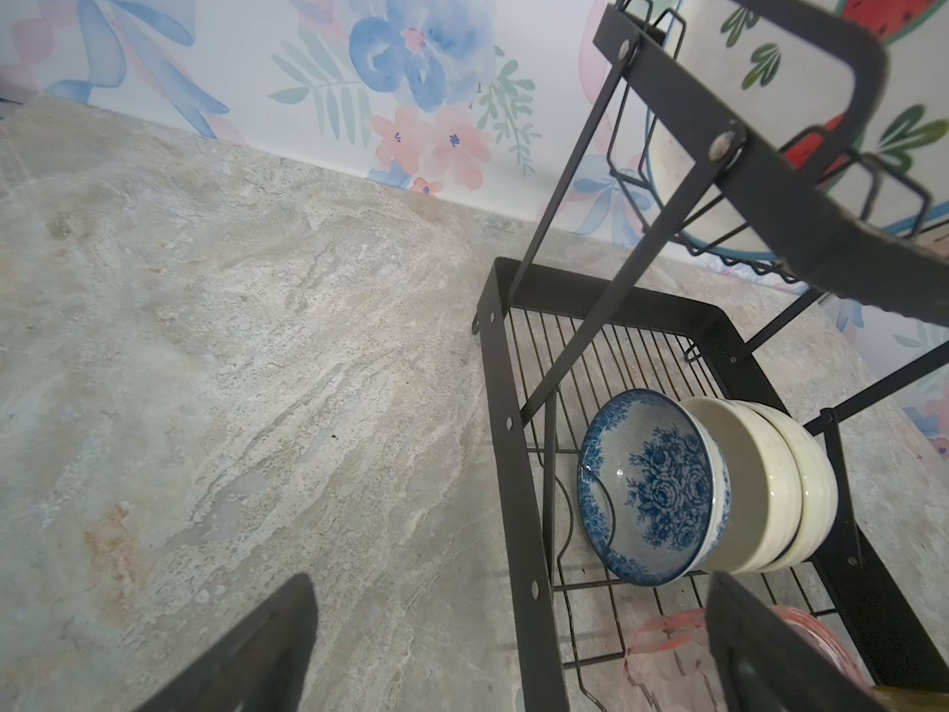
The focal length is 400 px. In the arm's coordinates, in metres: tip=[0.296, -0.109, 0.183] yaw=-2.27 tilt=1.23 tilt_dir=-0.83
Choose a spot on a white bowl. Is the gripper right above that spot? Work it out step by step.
White bowl: at (760, 532)
Where the gripper would land: (400, 686)
Offset right in the image ≈ 0.188 m
Offset up in the image ≈ 0.064 m
Image right, in the arm's axes = (cos(yaw), sin(yaw)) = (cos(-2.27), sin(-2.27)) = (-0.644, -0.765)
Image up, in the arm's axes = (-sin(yaw), cos(yaw)) = (0.765, -0.644)
Move = offset right × image right + offset up × image up = 0.188 × (-0.644, -0.765) + 0.064 × (0.765, -0.644) = (-0.072, -0.185) m
New position = tip + move = (0.296, -0.109) + (-0.072, -0.185) = (0.224, -0.294) m
Length of the move = √((-0.072)² + (-0.185)²) = 0.199 m
Lined up (within 0.02 m)? 0.199 ≥ 0.02, so no
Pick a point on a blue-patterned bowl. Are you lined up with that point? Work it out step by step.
Blue-patterned bowl: at (653, 483)
Where the gripper would land: (400, 686)
Offset right in the image ≈ 0.163 m
Offset up in the image ≈ 0.115 m
Image right, in the arm's axes = (cos(yaw), sin(yaw)) = (cos(-2.27), sin(-2.27)) = (-0.644, -0.765)
Image up, in the arm's axes = (-sin(yaw), cos(yaw)) = (0.765, -0.644)
Move = offset right × image right + offset up × image up = 0.163 × (-0.644, -0.765) + 0.115 × (0.765, -0.644) = (-0.017, -0.199) m
New position = tip + move = (0.296, -0.109) + (-0.017, -0.199) = (0.279, -0.308) m
Length of the move = √((-0.017)² + (-0.199)²) = 0.200 m
Lined up (within 0.02 m)? 0.200 ≥ 0.02, so no
